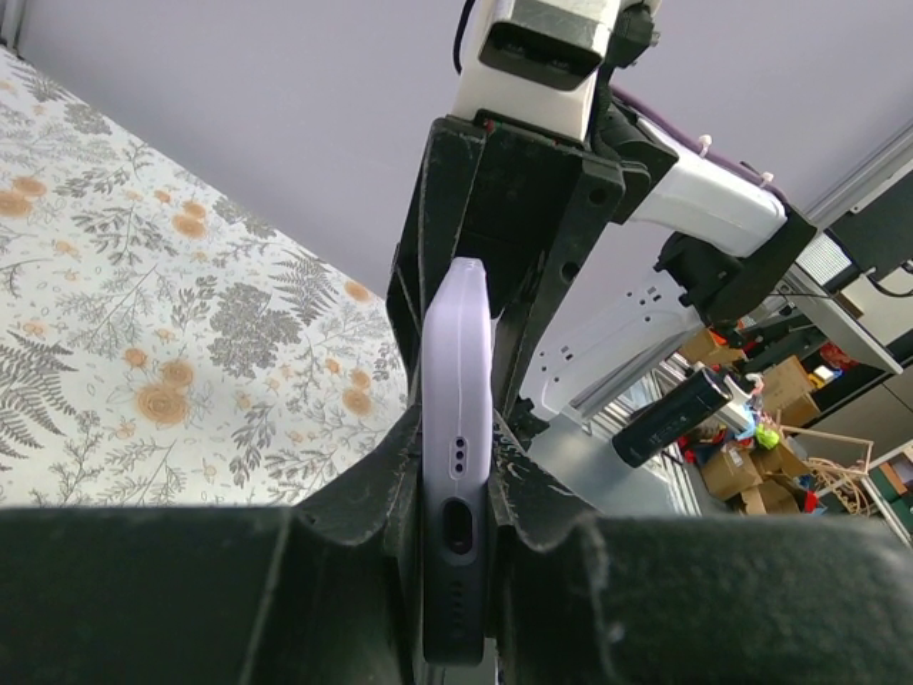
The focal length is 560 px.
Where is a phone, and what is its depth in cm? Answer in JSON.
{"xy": [458, 414], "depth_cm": 9.5}
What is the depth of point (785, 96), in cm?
70.8
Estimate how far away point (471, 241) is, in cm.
25.9
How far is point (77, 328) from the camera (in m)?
0.50
